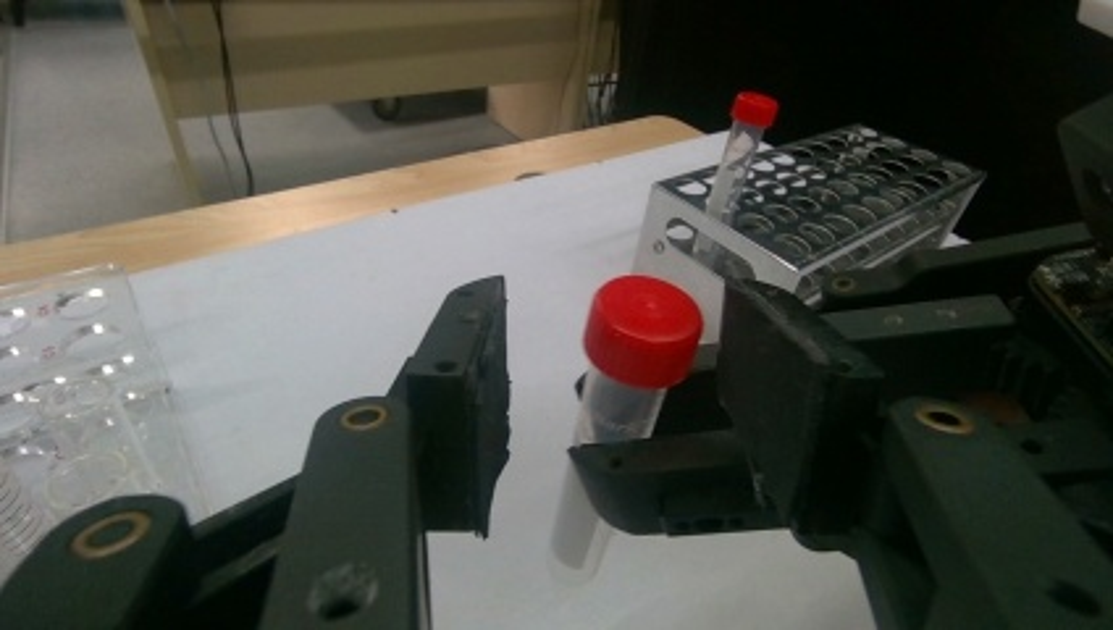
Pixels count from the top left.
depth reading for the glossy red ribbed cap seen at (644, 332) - 3.9 in.
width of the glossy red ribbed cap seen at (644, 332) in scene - 0.8 in.
